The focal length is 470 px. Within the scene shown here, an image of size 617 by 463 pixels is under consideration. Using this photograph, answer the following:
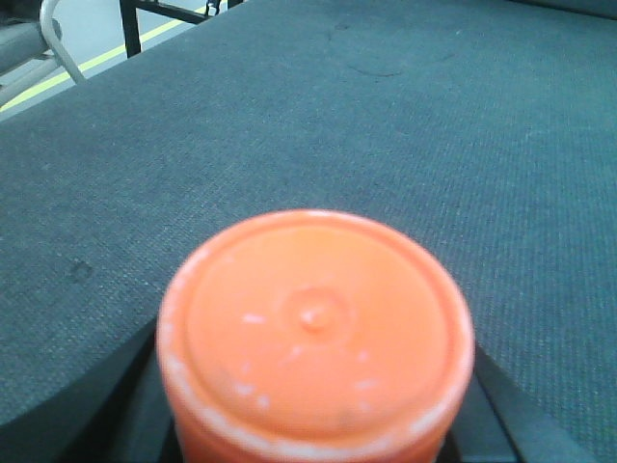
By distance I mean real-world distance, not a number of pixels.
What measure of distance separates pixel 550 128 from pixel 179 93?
20.9 cm

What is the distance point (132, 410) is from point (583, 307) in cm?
15.9

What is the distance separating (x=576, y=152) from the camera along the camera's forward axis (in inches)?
9.86

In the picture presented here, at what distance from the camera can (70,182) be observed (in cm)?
20.8

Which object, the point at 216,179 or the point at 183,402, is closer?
the point at 183,402

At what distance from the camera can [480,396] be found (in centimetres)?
7.8

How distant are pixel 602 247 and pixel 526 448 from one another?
0.531 ft

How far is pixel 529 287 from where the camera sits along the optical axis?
176 mm

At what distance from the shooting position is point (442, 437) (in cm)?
6.8

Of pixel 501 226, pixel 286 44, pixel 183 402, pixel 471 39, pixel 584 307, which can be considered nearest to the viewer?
pixel 183 402

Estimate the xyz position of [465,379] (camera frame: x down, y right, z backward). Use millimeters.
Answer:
(24, 24, -68)

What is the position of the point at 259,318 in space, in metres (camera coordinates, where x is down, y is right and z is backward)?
(0.017, -0.006, -0.073)

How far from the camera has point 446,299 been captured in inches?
3.07

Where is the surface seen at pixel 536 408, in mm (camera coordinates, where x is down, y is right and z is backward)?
(30, 37, -74)

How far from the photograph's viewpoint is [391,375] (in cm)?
6.8

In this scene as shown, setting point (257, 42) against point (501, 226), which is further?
point (257, 42)

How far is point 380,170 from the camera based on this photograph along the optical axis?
22.2cm

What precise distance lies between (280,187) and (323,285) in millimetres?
131

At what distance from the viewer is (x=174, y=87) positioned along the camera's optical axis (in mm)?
279

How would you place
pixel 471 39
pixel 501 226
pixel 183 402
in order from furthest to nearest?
pixel 471 39, pixel 501 226, pixel 183 402

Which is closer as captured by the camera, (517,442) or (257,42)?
(517,442)
